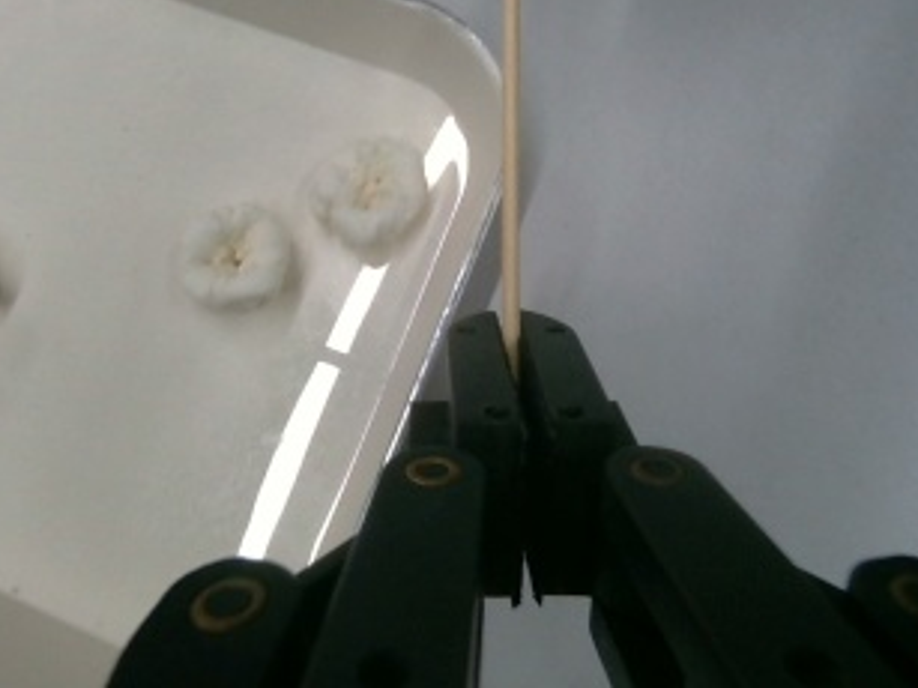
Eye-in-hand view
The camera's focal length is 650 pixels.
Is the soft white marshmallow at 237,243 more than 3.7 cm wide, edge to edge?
No.

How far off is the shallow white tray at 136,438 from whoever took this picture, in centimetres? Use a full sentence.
The shallow white tray at 136,438 has a depth from the camera of 14 cm.

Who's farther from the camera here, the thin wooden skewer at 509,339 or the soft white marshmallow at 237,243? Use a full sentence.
Of the thin wooden skewer at 509,339 and the soft white marshmallow at 237,243, the more distant from the viewpoint is the soft white marshmallow.

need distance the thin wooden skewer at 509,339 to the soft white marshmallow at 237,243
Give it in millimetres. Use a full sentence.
The Euclidean distance from the thin wooden skewer at 509,339 to the soft white marshmallow at 237,243 measures 65 mm.

